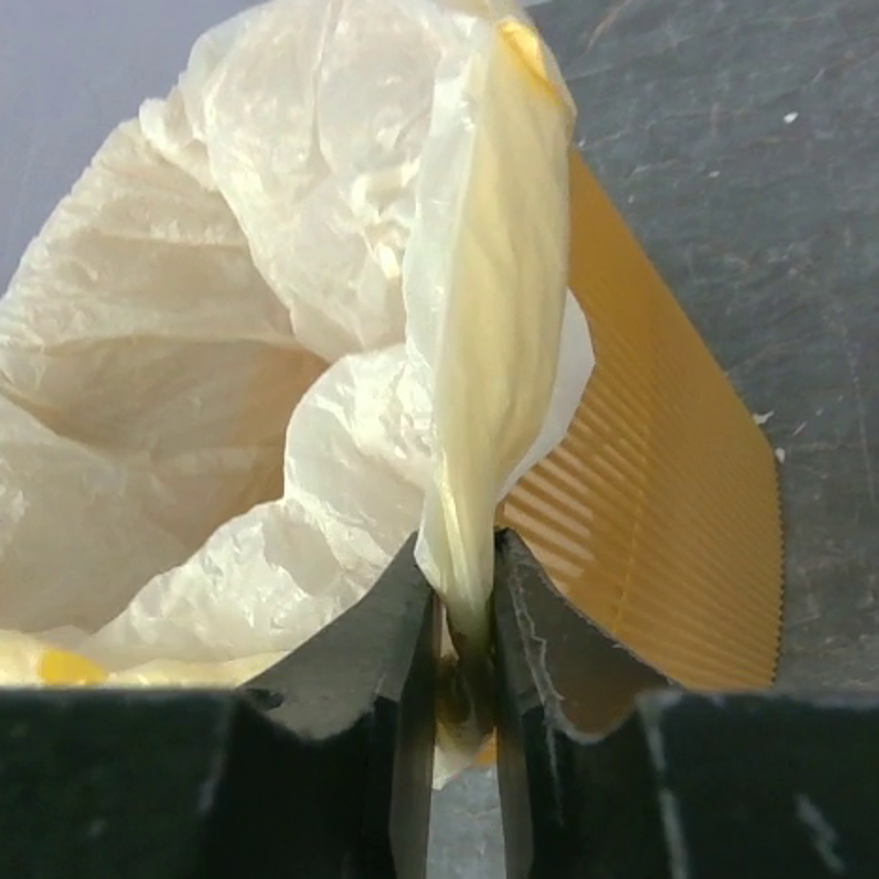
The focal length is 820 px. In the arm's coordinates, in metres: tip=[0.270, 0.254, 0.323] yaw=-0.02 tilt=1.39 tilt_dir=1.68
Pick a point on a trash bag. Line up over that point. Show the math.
Trash bag: pixel (488, 320)
Spot straight below the gripper: (858, 731)
Error right in the picture ≈ 0.025 m, after correcting for the viewing angle (in raw pixels, the point is left of the landing spot)
Error up in the picture ≈ 0.024 m
Picture right, in the arm's axes = (cos(yaw), sin(yaw)) = (cos(-0.02), sin(-0.02)) = (1.000, -0.020)
Picture up, in the arm's axes = (-sin(yaw), cos(yaw)) = (0.020, 1.000)
Move = error right × picture right + error up × picture up = 0.025 × (1.000, -0.020) + 0.024 × (0.020, 1.000) = (0.025, 0.024) m
New position = tip + move = (0.270, 0.254) + (0.025, 0.024) = (0.295, 0.278) m
Distance to move = √(0.025² + 0.024²) = 0.035 m
Lined up before moving (within 0.02 m)? 0.035 ≥ 0.02, so no
